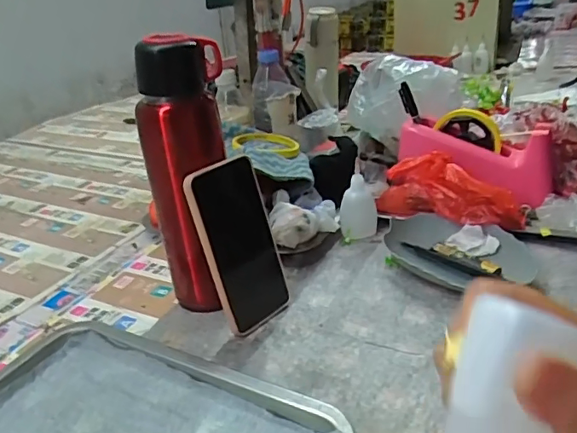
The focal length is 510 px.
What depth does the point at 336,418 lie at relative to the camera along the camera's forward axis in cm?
36.9

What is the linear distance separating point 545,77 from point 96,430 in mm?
1222

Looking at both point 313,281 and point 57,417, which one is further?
point 313,281

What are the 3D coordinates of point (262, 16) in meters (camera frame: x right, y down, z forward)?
(-0.041, -0.311, 0.800)

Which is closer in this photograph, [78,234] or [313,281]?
[313,281]

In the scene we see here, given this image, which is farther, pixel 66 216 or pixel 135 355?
pixel 66 216

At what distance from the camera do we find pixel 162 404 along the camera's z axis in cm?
42.6

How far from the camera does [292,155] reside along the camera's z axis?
0.691m

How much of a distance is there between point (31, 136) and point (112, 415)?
0.885 m

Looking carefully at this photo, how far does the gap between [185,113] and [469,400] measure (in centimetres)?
36.7

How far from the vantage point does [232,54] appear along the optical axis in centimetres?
86.4

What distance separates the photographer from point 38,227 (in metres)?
0.746

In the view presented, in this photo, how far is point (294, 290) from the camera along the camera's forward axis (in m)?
0.547

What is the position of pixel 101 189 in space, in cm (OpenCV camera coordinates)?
(-31.0, -4.5, 85.5)

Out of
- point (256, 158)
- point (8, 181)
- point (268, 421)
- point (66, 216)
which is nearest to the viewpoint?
point (268, 421)

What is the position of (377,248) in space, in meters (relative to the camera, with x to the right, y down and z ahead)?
(0.105, 0.038, 0.608)

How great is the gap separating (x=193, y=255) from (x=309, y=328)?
0.136 meters

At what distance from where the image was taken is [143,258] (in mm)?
641

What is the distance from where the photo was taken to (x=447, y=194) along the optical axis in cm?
59.9

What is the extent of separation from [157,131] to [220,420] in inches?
9.98

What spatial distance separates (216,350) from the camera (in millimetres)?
479

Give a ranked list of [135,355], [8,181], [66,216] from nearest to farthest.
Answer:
[135,355] → [66,216] → [8,181]

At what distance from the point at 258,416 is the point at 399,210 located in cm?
33.5
